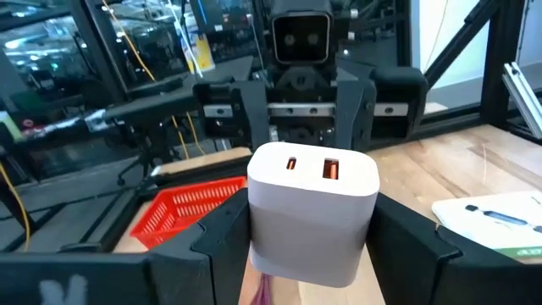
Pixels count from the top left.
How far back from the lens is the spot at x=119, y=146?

approx. 124.0 in

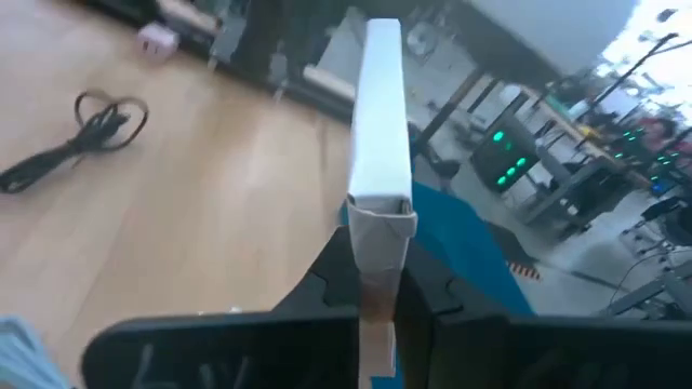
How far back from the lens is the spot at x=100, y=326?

approx. 8.7 in

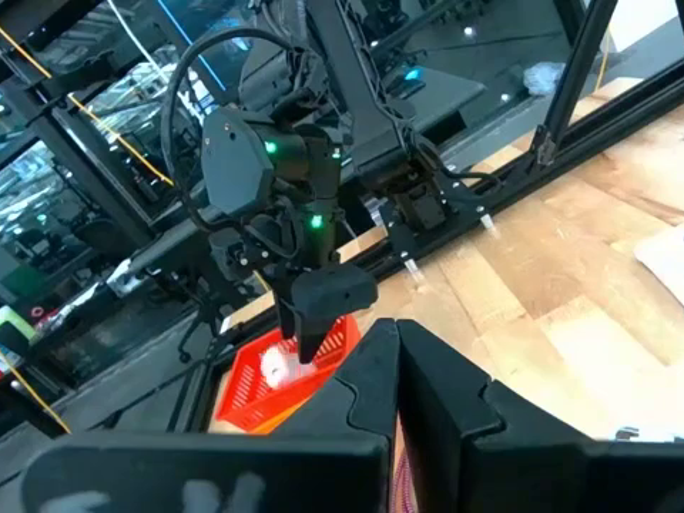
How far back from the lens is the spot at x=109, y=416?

approx. 114.0 in

